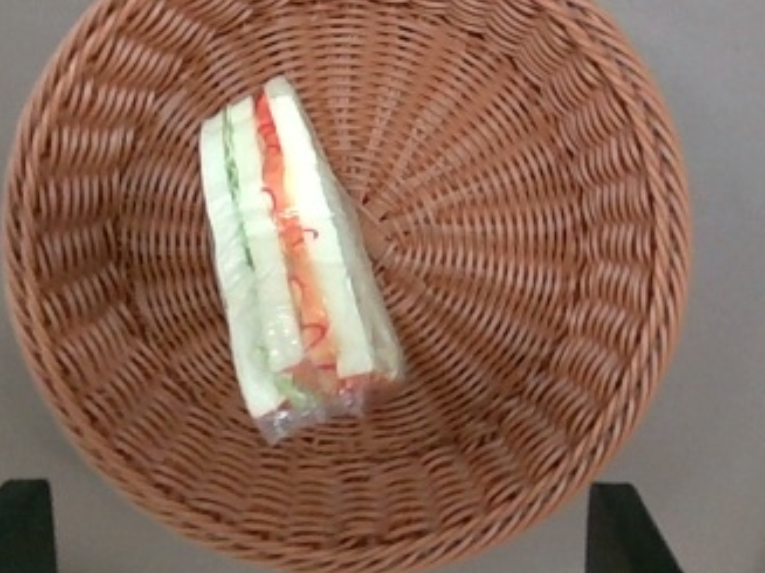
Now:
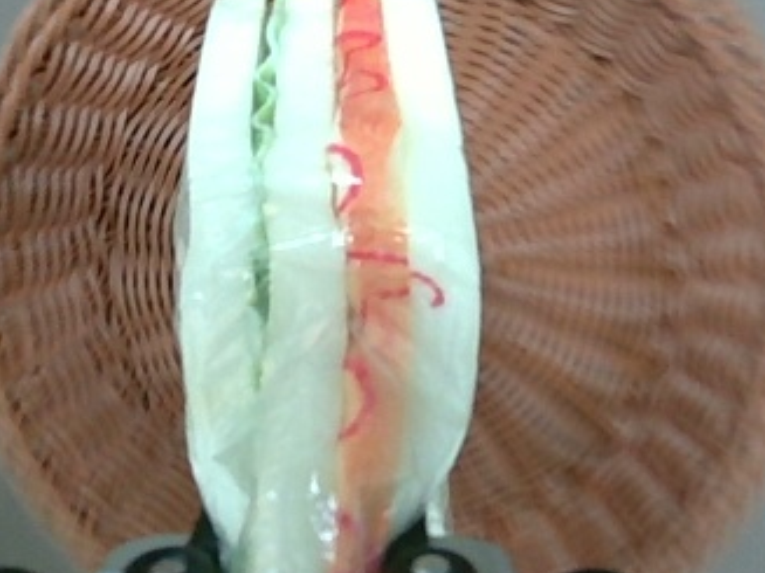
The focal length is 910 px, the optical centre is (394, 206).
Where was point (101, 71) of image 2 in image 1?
[91, 144]
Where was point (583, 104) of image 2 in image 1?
[474, 72]
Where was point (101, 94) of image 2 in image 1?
[95, 162]
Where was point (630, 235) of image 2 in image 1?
[537, 164]
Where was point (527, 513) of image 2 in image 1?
[513, 399]
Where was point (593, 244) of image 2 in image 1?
[510, 179]
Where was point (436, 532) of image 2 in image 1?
on the gripper
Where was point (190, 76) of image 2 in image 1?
[161, 129]
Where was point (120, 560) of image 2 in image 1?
on the gripper
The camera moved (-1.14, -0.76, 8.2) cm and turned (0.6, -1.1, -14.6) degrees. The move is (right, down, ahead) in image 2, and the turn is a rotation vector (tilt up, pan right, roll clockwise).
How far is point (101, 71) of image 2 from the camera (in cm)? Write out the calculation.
Same point in image 1: (91, 144)
Lens distortion: small
Without the rotation = (91, 144) rotated by (-0.6, 1.1, 14.6) degrees = (134, 82)
Parallax in x = 134 - 101 = 33 px
Pixels from centre = 134 - 394 = -260 px
Depth = (focal length * move right - pixels from centre * move ahead) / parallax = (910 * (-1.14) - (-260) * 8.2) / 33 = (-1037.4 - (-2132)) / 33 = 1094.6 / 33 = 33.2 cm
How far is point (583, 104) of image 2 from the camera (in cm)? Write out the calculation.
Same point in image 1: (474, 72)
Lens distortion: small
Without the rotation = (474, 72) rotated by (-0.6, 1.1, 14.6) degrees = (521, 108)
Parallax in x = 521 - 583 = -62 px
Pixels from centre = 521 - 394 = 127 px
Depth = (focal length * move right - pixels from centre * move ahead) / parallax = (910 * (-1.14) - 127 * 8.2) / (-62) = (-1037.4 - 1041.4) / (-62) = -2078.8 / (-62) = 33.5 cm
